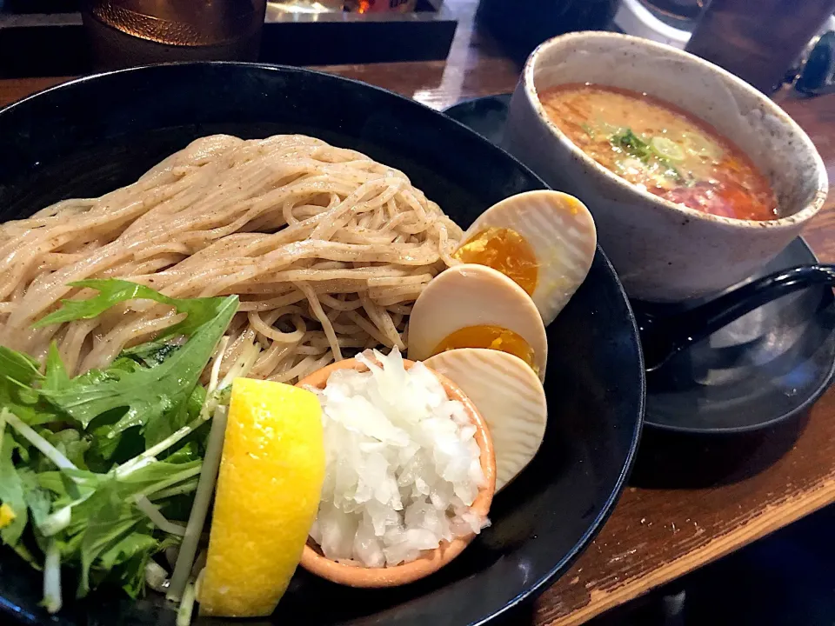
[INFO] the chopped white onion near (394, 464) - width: 0.04 m
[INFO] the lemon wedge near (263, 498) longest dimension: 0.06 m
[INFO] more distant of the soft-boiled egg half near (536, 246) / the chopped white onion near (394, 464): the soft-boiled egg half
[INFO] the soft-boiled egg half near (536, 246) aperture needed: 0.04 m
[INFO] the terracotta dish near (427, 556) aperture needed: 0.07 m
